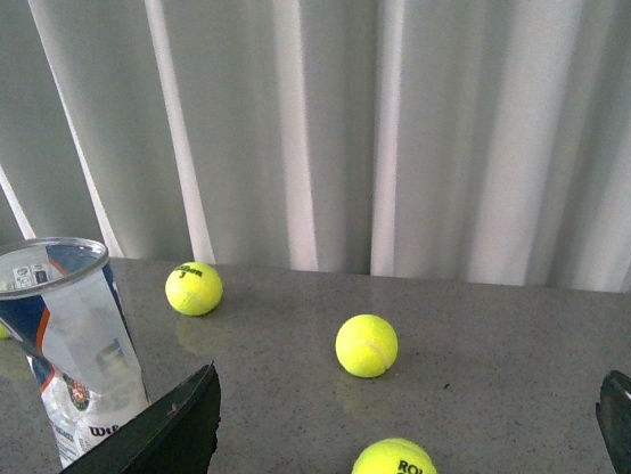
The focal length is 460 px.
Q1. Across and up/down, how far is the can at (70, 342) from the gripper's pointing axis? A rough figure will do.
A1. 0.18 m to the left / 0.09 m down.

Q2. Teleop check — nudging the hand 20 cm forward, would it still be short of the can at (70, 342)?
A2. No.

